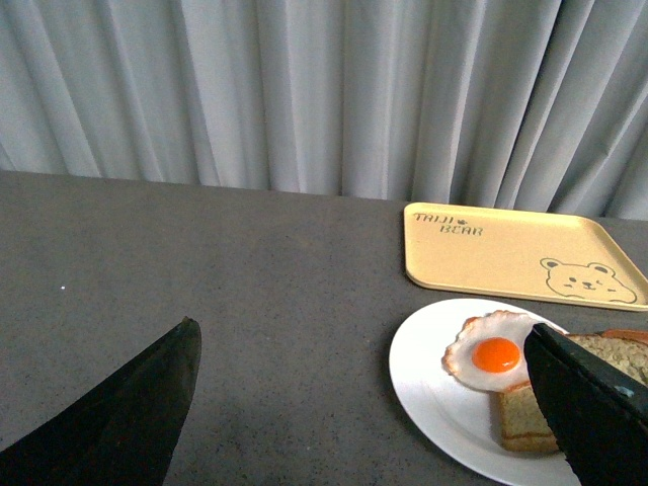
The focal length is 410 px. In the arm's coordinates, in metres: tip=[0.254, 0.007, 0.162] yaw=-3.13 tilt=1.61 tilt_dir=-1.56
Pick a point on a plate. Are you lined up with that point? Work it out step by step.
Plate: pixel (425, 396)
Where the gripper would land, going straight down: below the picture
Offset right in the picture ≈ 0.089 m
Offset up in the picture ≈ 0.174 m
Picture right, in the arm's axes = (cos(yaw), sin(yaw)) = (cos(-3.13), sin(-3.13)) = (-1.000, -0.012)
Picture up, in the arm's axes = (-sin(yaw), cos(yaw)) = (0.012, -1.000)
Move = offset right * picture right + offset up * picture up = 0.089 * (-1.000, -0.012) + 0.174 * (0.012, -1.000) = (-0.087, -0.175) m
Target = tip + move = (0.254, 0.007) + (-0.087, -0.175) = (0.167, -0.168) m
Length of the move = sqrt((-0.087)^2 + (-0.175)^2) = 0.195 m
Lined up (within 0.02 m)? 0.195 >= 0.02, so no
